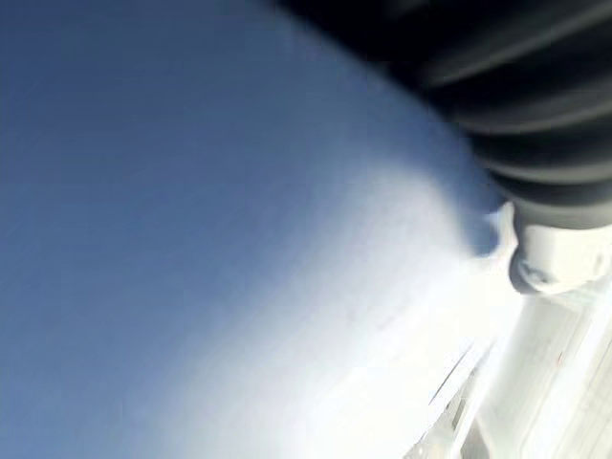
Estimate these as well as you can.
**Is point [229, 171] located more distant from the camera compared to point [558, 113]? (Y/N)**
N

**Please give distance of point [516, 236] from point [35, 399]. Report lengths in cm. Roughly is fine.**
about 13 cm

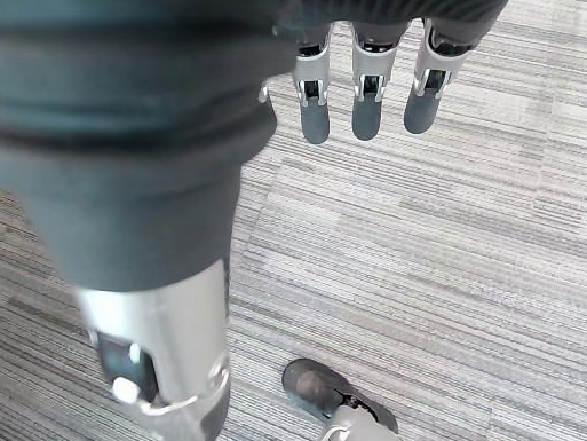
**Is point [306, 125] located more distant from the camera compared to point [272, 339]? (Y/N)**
N

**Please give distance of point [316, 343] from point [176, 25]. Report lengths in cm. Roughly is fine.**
about 50 cm

